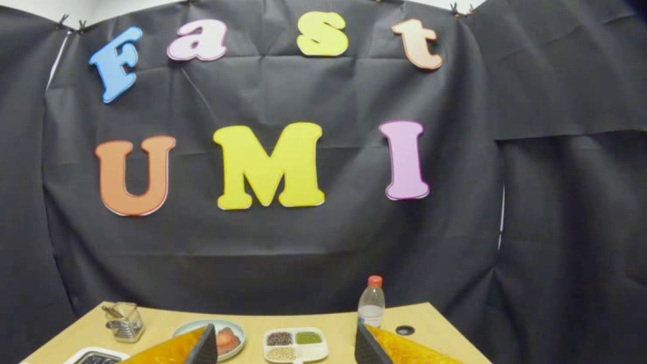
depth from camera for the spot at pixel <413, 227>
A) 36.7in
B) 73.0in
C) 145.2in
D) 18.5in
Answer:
A
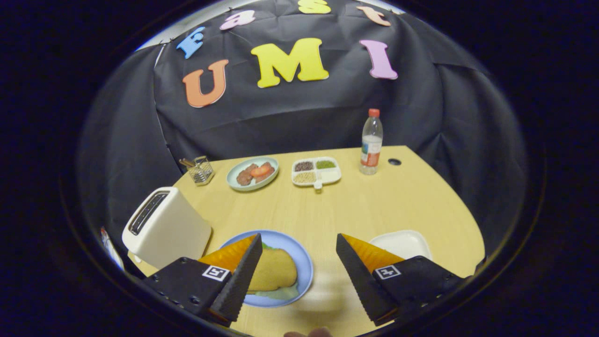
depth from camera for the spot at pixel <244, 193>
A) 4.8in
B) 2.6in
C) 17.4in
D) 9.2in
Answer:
C
